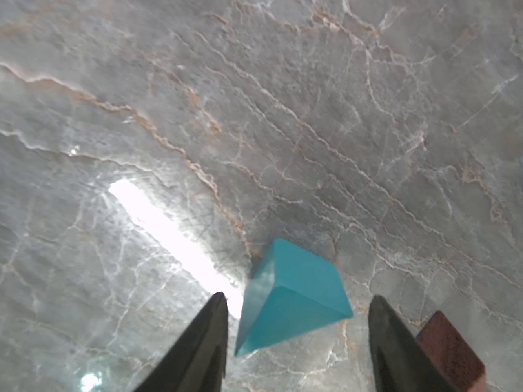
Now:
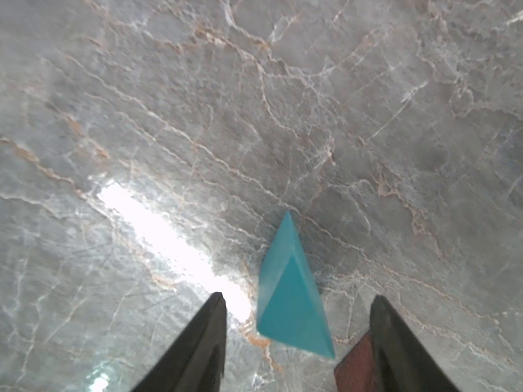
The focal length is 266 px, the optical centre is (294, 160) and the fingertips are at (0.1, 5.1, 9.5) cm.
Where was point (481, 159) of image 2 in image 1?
out of view
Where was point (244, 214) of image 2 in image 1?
[337, 193]
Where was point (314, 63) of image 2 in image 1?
[417, 52]
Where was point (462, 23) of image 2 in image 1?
out of view
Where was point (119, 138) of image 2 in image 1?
[232, 112]
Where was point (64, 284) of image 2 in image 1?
[163, 252]
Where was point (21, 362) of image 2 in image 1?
[114, 326]
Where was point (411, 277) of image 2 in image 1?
[484, 264]
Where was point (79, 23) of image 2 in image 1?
[209, 1]
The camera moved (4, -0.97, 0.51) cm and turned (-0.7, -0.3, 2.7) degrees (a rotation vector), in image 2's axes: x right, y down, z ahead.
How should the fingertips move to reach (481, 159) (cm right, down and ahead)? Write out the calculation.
Same point in image 1: out of view, so can't triangulate
Depth by eye: about 11.5 cm
Right of the camera = (x - centre x) * depth / focal length = (481 - 294) * 11.5 / 266 = 8.1 cm
Down from the camera = (y - centre y) * depth / focal length = (159 - 160) * 11.5 / 266 = 0.0 cm
From the fingertips = (right, down, depth) - fingertips = (8.1, 0.0, 11.5) - (0.1, 5.1, 9.5) = (8.0, -5.1, 2.0) cm
If I closed now, would that point be between the fingertips? no
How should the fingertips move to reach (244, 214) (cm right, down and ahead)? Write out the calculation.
Same point in image 1: (337, 193)
Lens distortion: small
With the camera's turn undone = (337, 193) rotated by (0.7, 0.3, -2.7) degrees = (340, 188)
Shift in x = 340 - 244 = 96 px
Pixels from centre = 340 - 294 = 46 px
Depth = (focal length * move right - pixels from centre * move ahead) / shift = (266 * 4 - 46 * 0.51) / 96 = (1064 - 23.46) / 96 = 1040.54 / 96 = 10.8 cm
Right of the camera = (x - centre x) * depth / focal length = (244 - 294) * 10.8 / 266 = -2.0 cm
Down from the camera = (y - centre y) * depth / focal length = (214 - 160) * 10.8 / 266 = 2.2 cm
From the fingertips = (right, down, depth) - fingertips = (-2.0, 2.2, 10.8) - (0.1, 5.1, 9.5) = (-2.1, -2.9, 1.3) cm
If I closed now, would that point be between the fingertips? no
